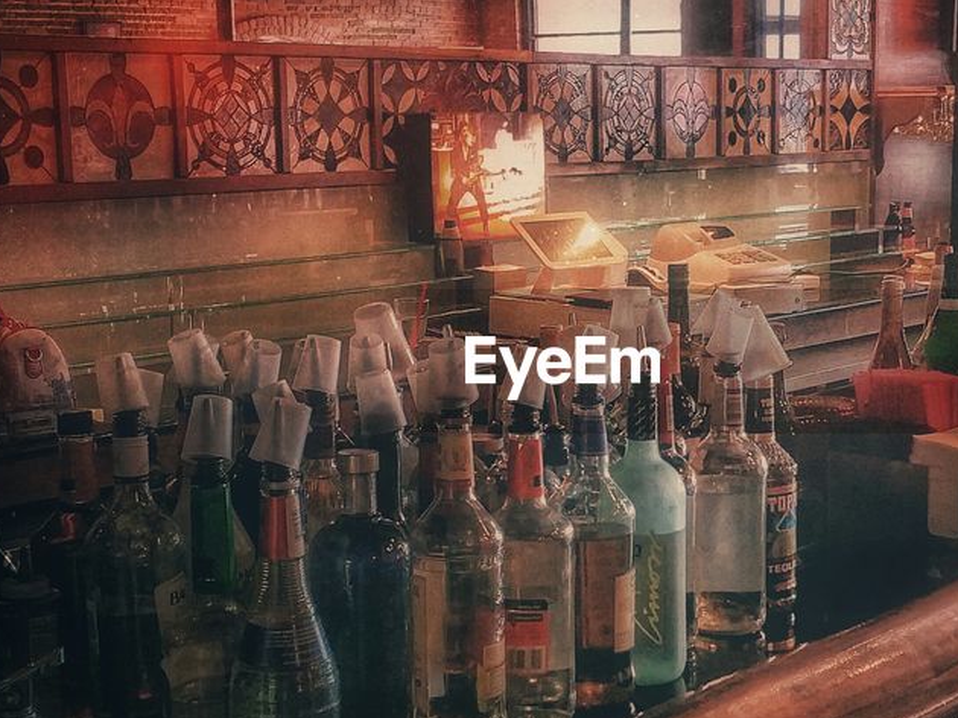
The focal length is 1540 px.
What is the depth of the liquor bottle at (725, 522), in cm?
164.1
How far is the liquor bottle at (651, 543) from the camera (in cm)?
151.8
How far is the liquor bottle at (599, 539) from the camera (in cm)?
142.9
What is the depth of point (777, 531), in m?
1.652
